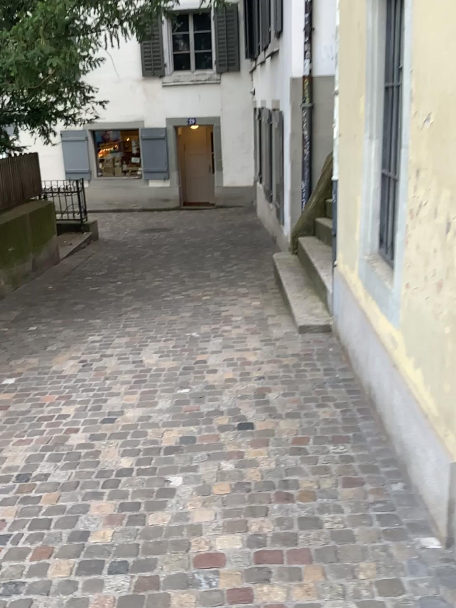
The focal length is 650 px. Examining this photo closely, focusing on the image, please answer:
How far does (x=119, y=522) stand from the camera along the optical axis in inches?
107

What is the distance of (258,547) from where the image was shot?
8.12ft

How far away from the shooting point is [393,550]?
239 cm

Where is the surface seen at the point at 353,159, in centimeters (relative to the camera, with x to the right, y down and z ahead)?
(75, -87, 395)

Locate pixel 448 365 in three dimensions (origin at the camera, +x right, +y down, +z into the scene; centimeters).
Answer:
(76, 21, 228)

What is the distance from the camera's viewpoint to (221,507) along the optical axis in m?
2.77

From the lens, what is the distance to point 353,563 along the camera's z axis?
2.35 m

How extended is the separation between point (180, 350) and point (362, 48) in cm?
241

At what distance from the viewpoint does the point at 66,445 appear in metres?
3.46

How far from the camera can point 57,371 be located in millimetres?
4665

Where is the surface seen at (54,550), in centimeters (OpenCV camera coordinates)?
(-68, 97, 255)

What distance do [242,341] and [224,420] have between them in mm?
1348

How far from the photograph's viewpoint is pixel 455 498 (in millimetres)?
2214

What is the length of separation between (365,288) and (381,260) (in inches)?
7.4

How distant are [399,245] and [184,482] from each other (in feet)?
4.72

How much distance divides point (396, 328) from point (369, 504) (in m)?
0.81

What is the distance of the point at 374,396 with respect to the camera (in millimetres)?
3460
